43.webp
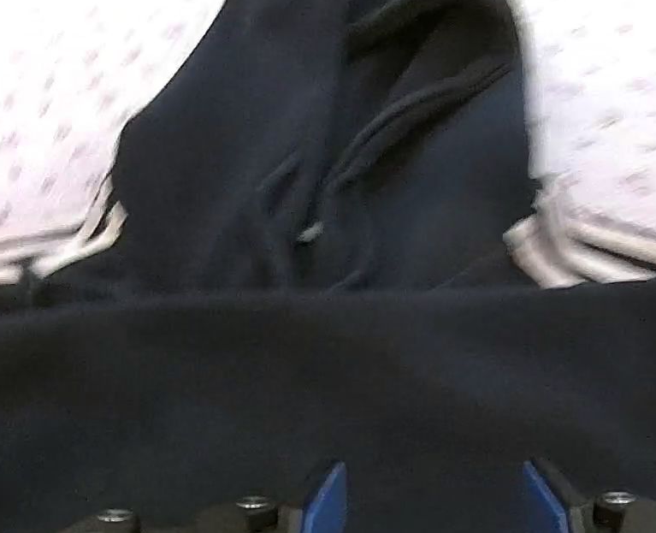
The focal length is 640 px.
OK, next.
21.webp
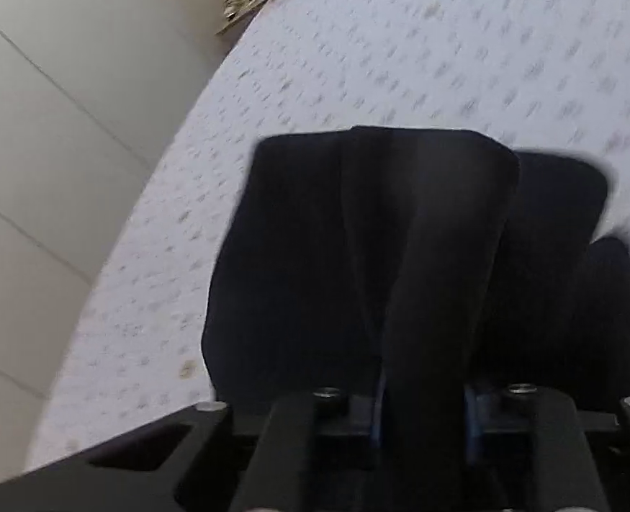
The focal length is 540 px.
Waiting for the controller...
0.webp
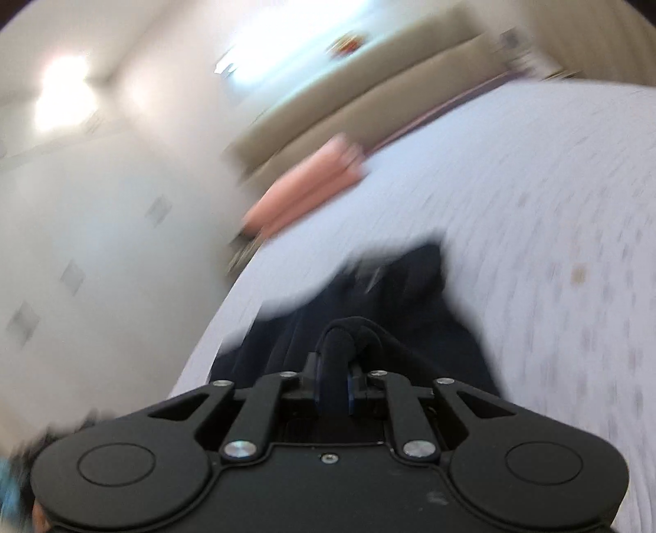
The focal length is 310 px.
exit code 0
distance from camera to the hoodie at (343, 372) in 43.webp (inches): 9
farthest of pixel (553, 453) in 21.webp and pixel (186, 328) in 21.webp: pixel (186, 328) in 21.webp
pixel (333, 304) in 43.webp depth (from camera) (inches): 10
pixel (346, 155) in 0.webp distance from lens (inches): 49
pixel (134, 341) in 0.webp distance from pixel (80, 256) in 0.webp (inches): 22
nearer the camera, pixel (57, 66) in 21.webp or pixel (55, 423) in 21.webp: pixel (55, 423) in 21.webp
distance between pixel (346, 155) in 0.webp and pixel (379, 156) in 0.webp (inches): 9
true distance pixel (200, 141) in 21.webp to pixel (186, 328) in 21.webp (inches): 15
